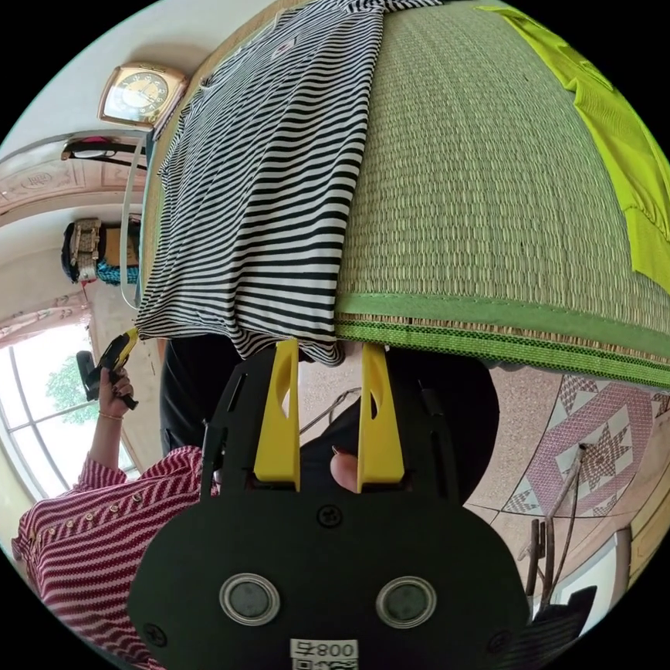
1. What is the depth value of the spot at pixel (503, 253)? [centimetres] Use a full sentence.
The camera is separated from the spot at pixel (503, 253) by 8.7 centimetres.
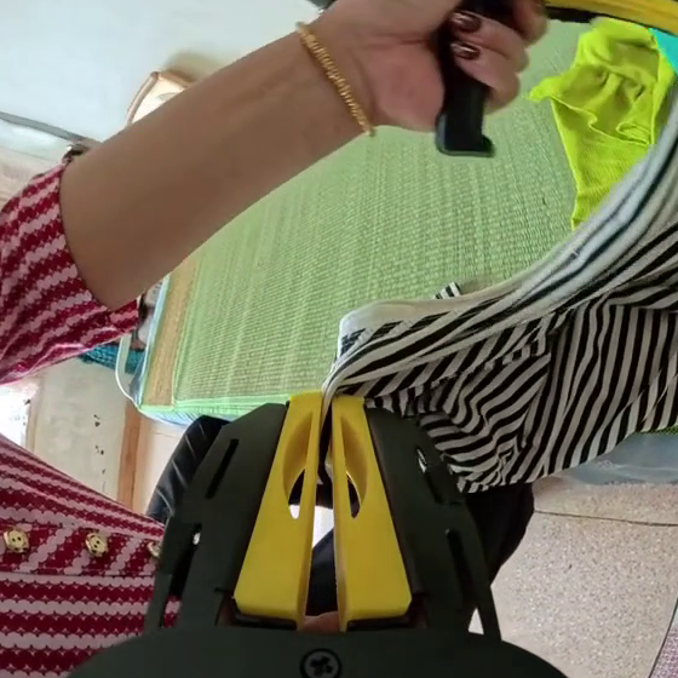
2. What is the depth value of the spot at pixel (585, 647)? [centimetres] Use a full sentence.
The camera is separated from the spot at pixel (585, 647) by 40.7 centimetres.
